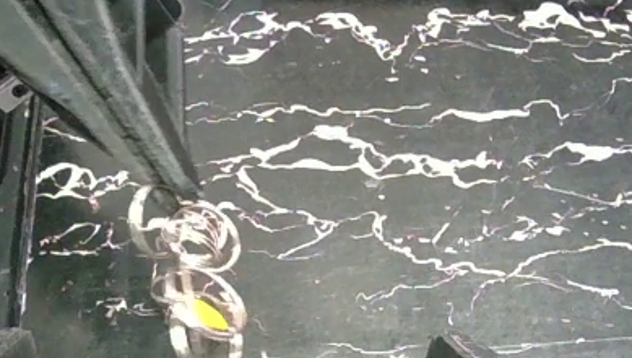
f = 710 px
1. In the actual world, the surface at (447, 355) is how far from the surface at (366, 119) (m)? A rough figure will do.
My estimate is 0.34 m.
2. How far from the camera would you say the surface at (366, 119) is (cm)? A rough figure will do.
Close to 46 cm.
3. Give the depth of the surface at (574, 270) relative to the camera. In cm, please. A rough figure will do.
It's about 40 cm away.
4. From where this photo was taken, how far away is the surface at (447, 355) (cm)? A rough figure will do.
The surface at (447, 355) sits about 14 cm away.
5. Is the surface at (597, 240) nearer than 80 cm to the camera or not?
Yep
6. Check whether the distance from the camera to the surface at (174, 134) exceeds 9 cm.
Yep
